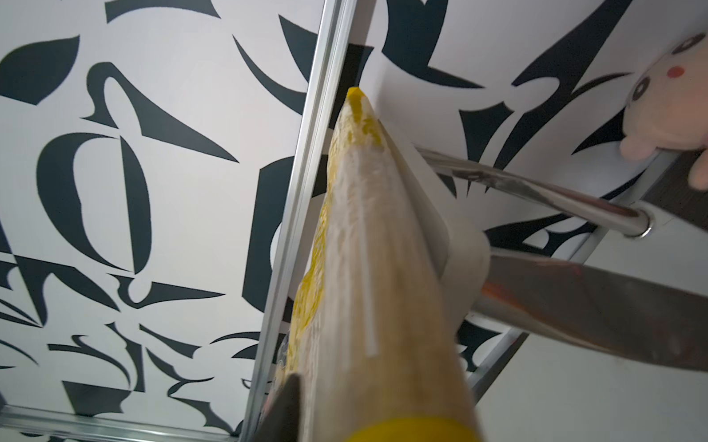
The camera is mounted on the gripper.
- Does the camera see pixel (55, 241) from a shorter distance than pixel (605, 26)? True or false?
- False.
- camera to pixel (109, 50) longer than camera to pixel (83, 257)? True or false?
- False.
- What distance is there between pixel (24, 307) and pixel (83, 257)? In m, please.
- 0.180 meters.
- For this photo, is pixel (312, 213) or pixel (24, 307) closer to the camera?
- Pixel (312, 213).
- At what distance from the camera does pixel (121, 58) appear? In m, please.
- 0.314 meters.
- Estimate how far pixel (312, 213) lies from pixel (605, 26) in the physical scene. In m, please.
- 0.381 meters.
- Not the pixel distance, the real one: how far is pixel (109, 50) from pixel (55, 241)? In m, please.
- 0.293 meters.
